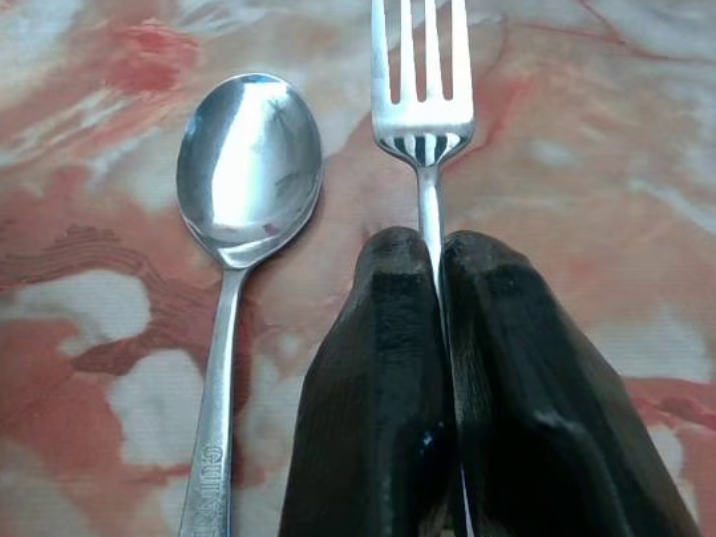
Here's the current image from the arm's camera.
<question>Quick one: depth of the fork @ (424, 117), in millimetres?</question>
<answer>approx. 139mm</answer>
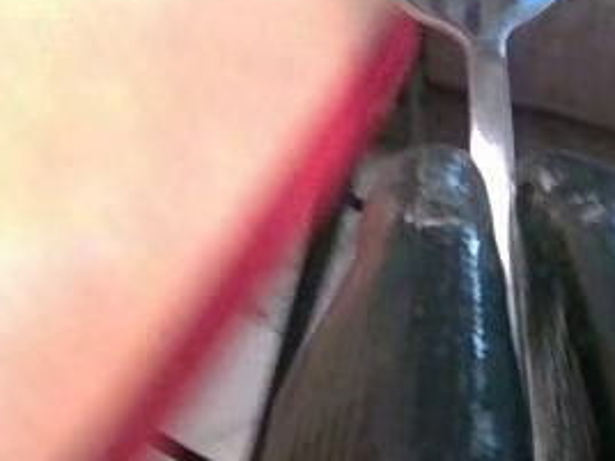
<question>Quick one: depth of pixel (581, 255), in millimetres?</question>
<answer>approx. 70mm</answer>
